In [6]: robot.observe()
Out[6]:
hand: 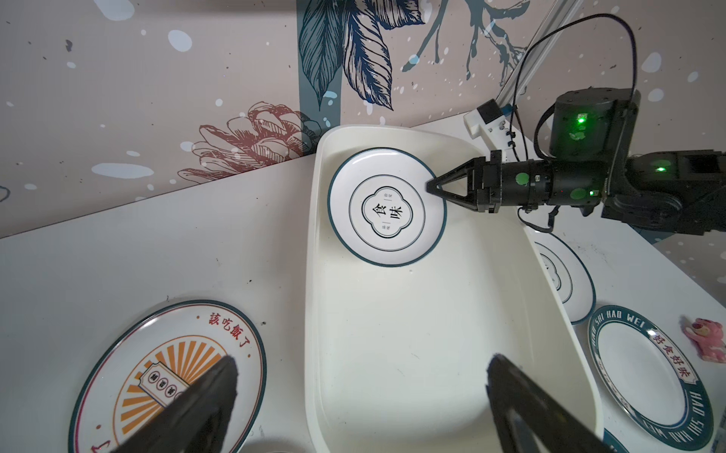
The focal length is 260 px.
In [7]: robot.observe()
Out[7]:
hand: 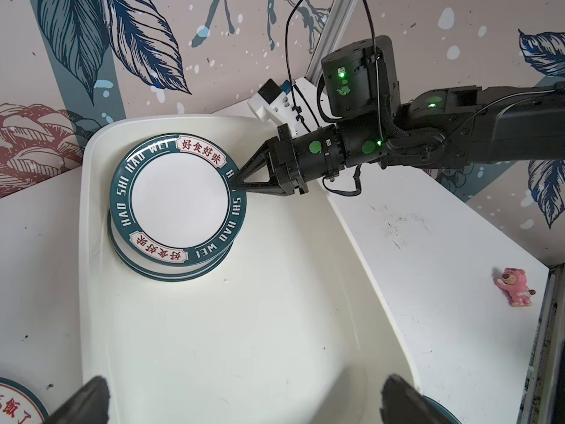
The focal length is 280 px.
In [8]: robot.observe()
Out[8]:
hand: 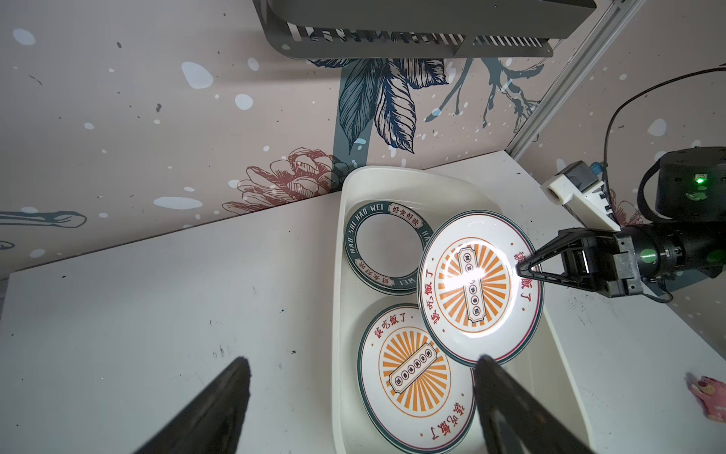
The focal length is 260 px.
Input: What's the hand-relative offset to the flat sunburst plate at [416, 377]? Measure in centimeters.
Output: right: 8.5 centimetres, down: 27.6 centimetres and forward: 18.0 centimetres
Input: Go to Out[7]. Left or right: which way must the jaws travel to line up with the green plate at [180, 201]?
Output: left
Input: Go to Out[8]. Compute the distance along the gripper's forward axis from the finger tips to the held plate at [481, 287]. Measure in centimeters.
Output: 19.9 centimetres
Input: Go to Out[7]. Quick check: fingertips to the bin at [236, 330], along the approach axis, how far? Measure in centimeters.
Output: 21.3 centimetres
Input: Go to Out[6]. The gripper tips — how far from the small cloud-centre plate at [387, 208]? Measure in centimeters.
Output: 33.7 centimetres
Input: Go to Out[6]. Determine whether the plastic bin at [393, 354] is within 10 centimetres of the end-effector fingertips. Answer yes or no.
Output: no
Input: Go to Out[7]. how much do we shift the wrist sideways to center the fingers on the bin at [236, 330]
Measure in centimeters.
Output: left: 0.7 centimetres
